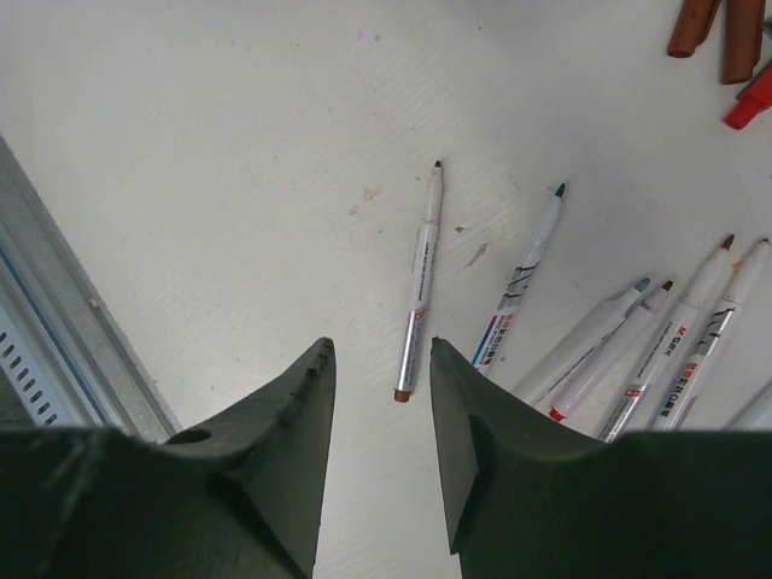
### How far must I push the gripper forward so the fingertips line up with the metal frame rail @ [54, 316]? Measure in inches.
4.9 inches

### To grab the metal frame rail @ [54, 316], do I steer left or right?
left

